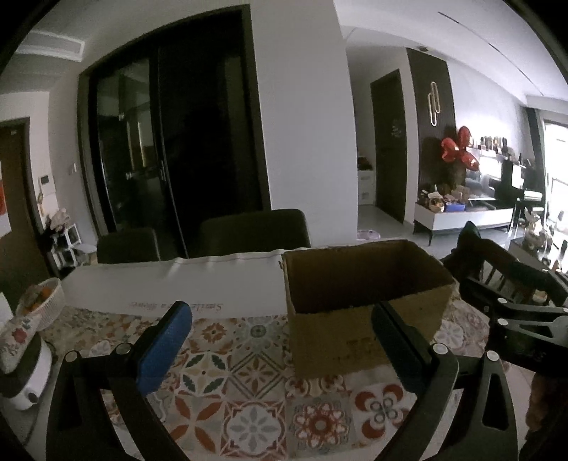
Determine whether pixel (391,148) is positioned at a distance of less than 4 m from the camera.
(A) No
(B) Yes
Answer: B
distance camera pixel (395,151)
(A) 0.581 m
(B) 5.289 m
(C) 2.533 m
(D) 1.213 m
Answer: C
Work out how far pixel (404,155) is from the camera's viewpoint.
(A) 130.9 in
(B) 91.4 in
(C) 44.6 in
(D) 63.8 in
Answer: B
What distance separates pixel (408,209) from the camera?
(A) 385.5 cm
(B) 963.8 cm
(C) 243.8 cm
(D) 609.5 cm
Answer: C
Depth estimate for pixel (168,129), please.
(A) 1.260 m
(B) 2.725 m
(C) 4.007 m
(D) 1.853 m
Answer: A
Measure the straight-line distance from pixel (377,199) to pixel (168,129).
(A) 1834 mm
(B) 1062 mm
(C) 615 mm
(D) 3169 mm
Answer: D
